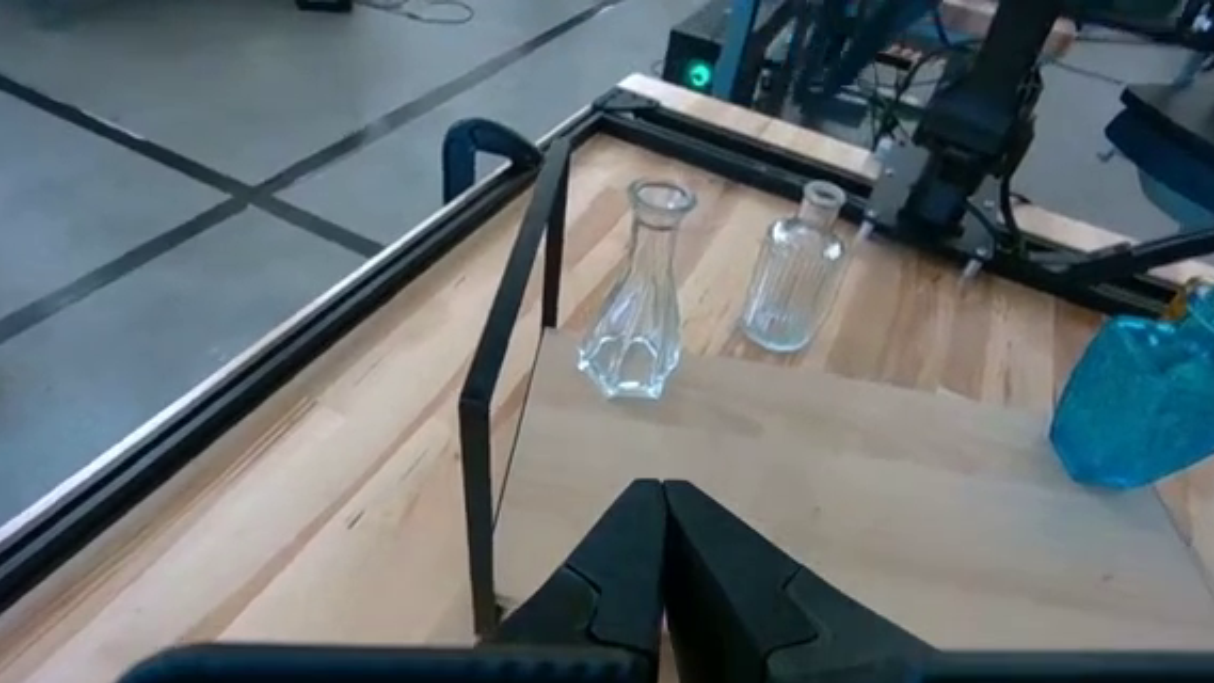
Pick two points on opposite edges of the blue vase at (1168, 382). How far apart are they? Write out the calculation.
Actual size ≈ 8.6 cm
Edges: (1141, 318), (1201, 457)
Size in pixels = √((1201 − 1141)² + (457 − 318)²) = 151 px
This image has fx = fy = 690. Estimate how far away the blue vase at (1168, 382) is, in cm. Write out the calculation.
Depth = focal length × actual size ÷ size in pixels = 690 × 8.6 ÷ 151 = 39.3 cm
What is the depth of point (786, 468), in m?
0.411
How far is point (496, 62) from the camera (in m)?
3.039
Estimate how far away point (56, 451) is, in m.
1.374
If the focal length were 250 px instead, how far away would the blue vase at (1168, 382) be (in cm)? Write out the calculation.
Depth = focal length × actual size ÷ size in pixels = 250 × 8.6 ÷ 151 = 14.2 cm
